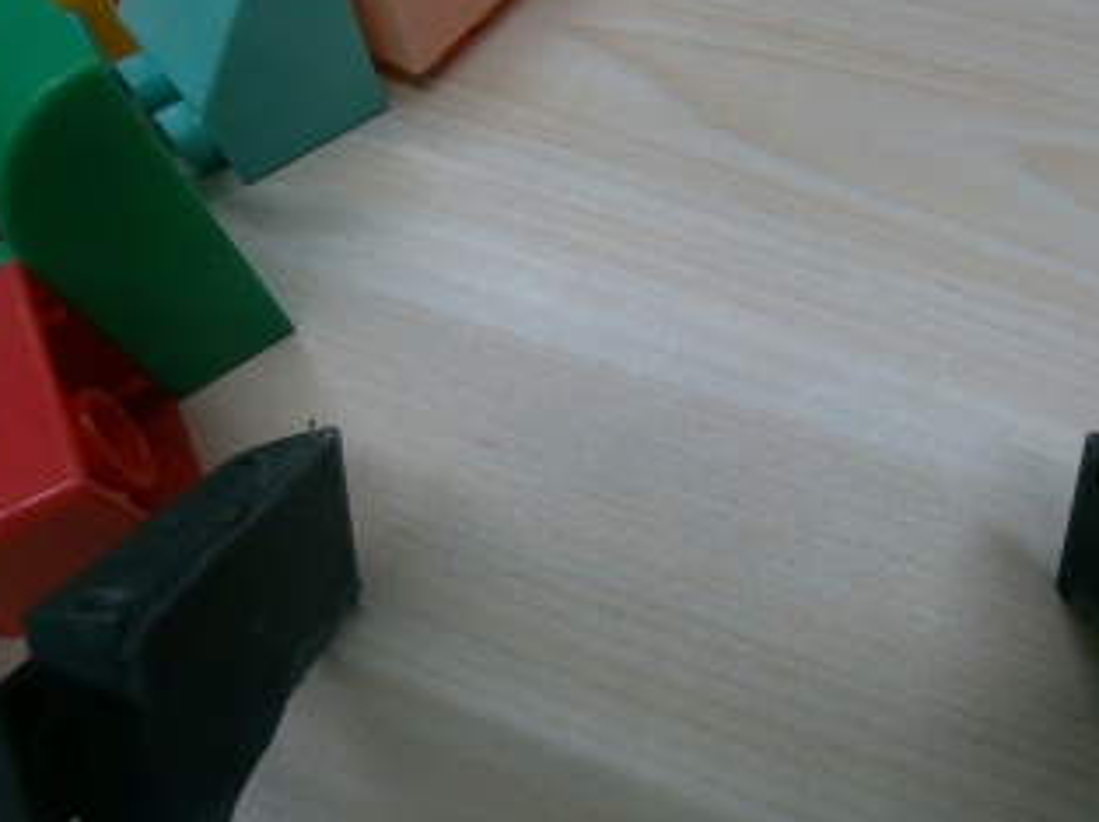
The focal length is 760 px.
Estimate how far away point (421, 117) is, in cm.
13.8
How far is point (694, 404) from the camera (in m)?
0.110
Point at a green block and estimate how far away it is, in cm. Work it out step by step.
Position in the image: (106, 225)
Edges: (0, 233), (148, 127)
Span in pixels = √((148 - 0)² + (233 - 127)²) = 182 px
Physical span ≈ 1.9 cm
Distance = focal length × physical span / span in pixels = 760 × 1.9 / 182 = 7.9 cm
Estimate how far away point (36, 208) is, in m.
0.079
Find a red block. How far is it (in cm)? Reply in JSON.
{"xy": [43, 445], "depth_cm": 7.2}
